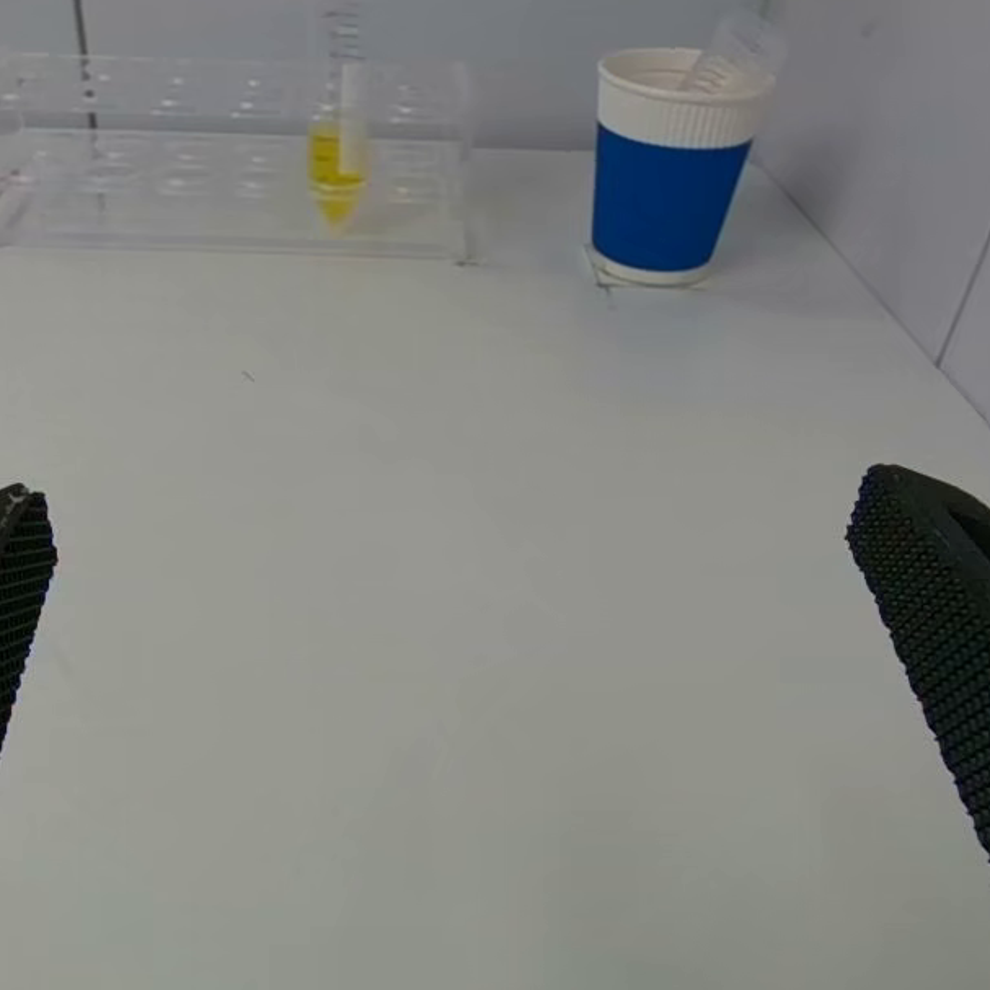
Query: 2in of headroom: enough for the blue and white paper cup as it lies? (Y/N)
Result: N.
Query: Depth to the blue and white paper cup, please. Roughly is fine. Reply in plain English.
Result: Maybe 18in.
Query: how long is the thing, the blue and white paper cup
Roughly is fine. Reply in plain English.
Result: About 4in, I think.
